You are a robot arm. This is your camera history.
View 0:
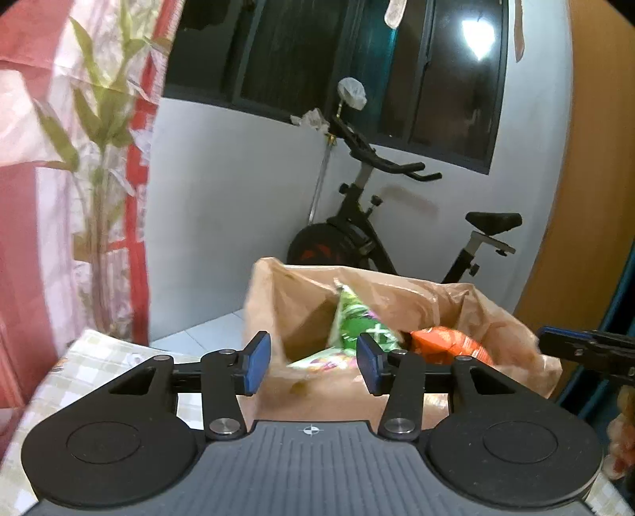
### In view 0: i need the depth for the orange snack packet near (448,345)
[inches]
approximately 10.0 in

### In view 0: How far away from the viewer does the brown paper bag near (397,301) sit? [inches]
approximately 14.4 in

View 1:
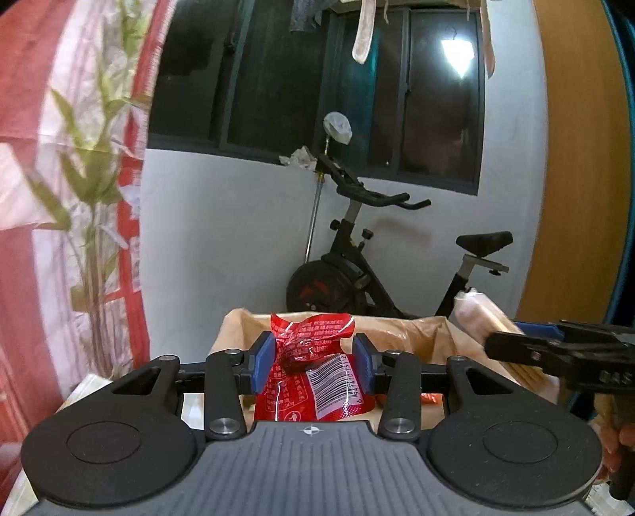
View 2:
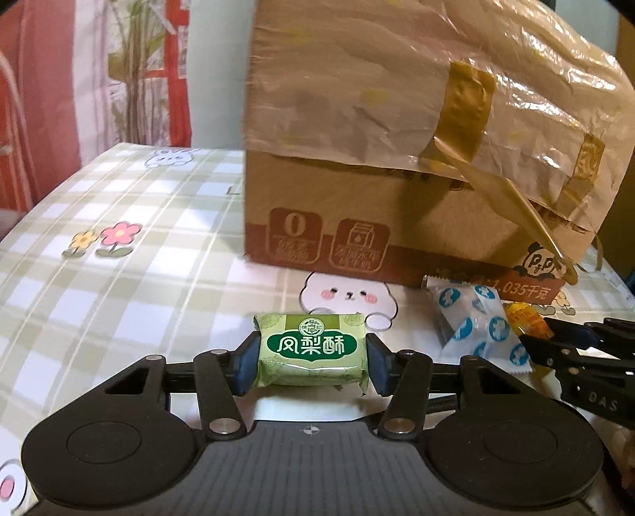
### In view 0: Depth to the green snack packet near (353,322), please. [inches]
approximately 12.2 in

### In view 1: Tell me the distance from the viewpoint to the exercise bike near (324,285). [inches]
approximately 57.2 in

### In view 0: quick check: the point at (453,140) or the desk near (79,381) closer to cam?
the desk near (79,381)

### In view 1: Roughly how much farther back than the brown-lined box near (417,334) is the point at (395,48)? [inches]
approximately 41.8 in

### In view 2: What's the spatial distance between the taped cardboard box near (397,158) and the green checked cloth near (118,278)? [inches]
approximately 8.2 in

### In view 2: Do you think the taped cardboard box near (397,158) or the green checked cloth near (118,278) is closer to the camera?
the taped cardboard box

